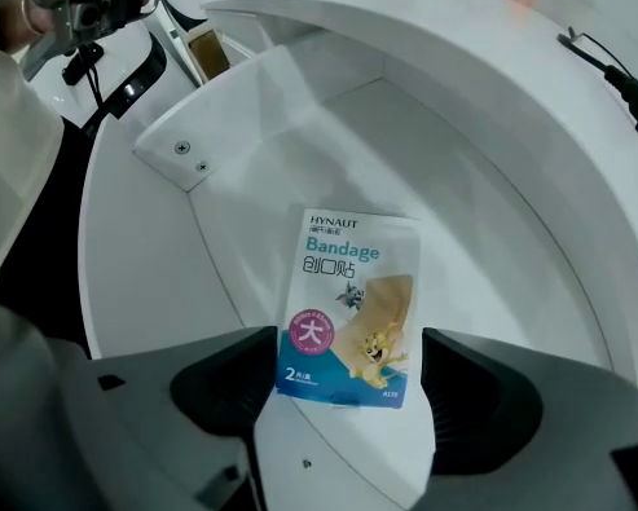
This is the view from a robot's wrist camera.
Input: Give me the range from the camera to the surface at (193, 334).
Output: Roughly 4.2 inches
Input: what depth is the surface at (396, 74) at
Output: Roughly 6.5 inches
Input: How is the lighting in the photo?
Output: Uneven, with soft shadows
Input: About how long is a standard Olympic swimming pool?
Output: 50 metres
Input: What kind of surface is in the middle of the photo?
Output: It is a smooth white drawer or tray with a curved edge.
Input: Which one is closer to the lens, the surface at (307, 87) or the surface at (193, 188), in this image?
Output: The surface at (307, 87)
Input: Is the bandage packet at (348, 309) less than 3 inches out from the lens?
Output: No
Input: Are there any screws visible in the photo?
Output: Yes, there are screws
